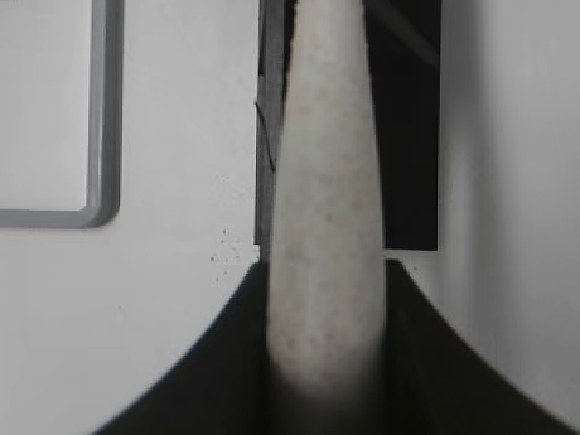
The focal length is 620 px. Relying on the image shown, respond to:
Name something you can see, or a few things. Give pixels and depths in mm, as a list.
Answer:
- pale speckled handle (325, 155): 101 mm

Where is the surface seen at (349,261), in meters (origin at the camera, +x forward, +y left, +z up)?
(0.094, -0.009, -0.007)

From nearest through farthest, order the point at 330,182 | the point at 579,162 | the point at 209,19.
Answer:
the point at 330,182
the point at 579,162
the point at 209,19

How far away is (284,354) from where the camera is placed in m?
0.090

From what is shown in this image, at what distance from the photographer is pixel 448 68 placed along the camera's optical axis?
10.08 inches

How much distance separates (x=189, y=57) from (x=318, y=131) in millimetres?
188

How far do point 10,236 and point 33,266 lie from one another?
0.017m

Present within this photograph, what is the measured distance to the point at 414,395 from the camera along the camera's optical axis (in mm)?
76

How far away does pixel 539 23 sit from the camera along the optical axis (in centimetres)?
24.8

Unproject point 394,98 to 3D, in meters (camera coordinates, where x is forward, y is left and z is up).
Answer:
(0.257, -0.044, 0.050)

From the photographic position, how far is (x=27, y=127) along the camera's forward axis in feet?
0.933

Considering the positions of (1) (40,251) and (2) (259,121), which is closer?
(2) (259,121)

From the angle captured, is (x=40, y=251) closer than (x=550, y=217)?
No

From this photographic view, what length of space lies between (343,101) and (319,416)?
0.052 m

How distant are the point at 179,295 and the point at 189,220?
34mm

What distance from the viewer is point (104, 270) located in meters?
0.288

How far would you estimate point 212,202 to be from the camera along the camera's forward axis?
0.278 m

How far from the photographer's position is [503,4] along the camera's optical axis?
0.250m
